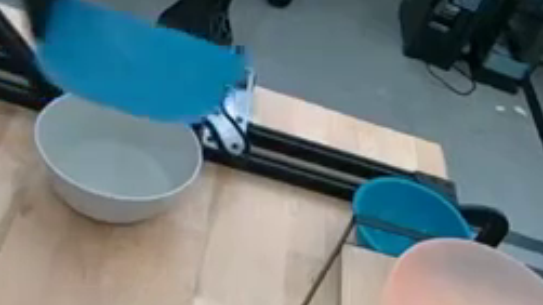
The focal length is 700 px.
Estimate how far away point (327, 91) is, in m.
2.759
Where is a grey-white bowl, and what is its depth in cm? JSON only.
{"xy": [120, 158], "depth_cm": 79.6}
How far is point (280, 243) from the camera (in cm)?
80.5
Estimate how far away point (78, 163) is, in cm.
76.6
